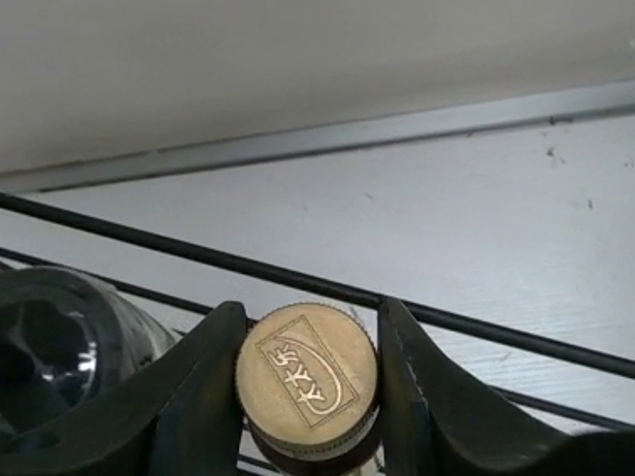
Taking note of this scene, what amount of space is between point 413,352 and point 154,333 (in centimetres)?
11.8

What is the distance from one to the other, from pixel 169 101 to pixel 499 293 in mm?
256

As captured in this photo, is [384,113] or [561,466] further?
[384,113]

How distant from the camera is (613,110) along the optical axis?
47.3 centimetres

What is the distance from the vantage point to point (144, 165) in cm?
50.0

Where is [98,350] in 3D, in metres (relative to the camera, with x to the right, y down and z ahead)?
(-0.060, 0.031, 0.185)

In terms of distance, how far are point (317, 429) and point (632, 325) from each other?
0.36 metres

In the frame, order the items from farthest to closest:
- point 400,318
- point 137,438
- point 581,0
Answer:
point 581,0 → point 400,318 → point 137,438

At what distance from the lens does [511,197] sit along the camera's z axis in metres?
0.46

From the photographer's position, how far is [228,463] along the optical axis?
0.414ft

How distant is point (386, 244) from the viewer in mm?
455

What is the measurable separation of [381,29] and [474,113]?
0.380 feet

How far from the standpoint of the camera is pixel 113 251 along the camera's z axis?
47.2 centimetres

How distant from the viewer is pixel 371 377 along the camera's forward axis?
130 millimetres

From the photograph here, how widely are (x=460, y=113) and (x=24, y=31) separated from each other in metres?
0.29

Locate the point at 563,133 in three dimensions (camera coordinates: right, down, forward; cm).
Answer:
(17.6, -7.5, 46.8)

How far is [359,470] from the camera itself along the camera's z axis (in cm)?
13.6

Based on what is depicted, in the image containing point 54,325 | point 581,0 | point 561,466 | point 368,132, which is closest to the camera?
point 561,466

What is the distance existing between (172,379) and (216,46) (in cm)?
33.6

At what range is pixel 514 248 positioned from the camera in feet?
1.46

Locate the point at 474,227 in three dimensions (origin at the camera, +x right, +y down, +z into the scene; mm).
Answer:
(107, -7, 452)

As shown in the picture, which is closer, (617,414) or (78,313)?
(78,313)
